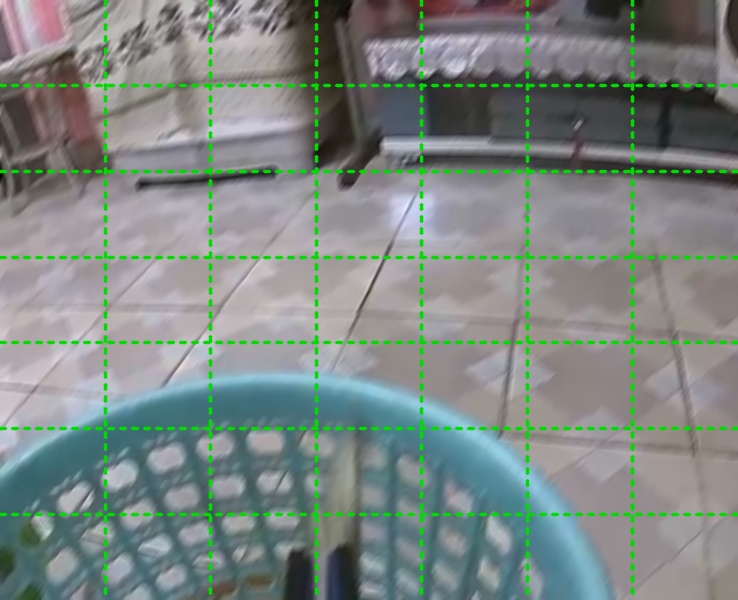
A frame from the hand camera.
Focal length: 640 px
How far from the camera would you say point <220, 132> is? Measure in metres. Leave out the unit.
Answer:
1.929
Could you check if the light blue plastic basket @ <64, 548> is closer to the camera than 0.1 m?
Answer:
No.
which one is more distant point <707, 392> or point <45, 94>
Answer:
point <45, 94>
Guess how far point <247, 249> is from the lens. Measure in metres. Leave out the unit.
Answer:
1.580
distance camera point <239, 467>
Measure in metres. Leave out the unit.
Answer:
0.283
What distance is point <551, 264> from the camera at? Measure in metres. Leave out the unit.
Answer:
1.359
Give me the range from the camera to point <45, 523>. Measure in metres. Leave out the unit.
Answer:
0.250
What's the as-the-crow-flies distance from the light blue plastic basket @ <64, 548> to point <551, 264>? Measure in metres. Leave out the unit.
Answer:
1.246
